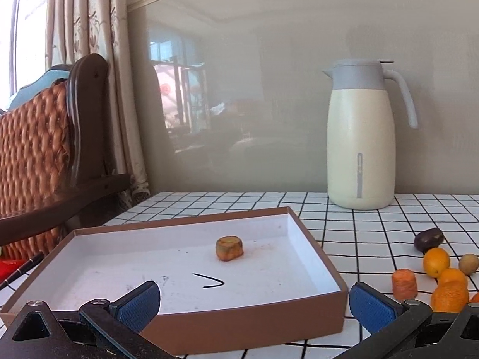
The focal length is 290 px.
[INFO] camera range to the small orange-brown chunk located at [228, 248]: 34.8 centimetres
[INFO] the small orange-brown chunk located at [228, 248] grasp width: 3.3 centimetres
[INFO] closer to camera (the jug located at [360, 125] vs the box located at [235, 311]): the box
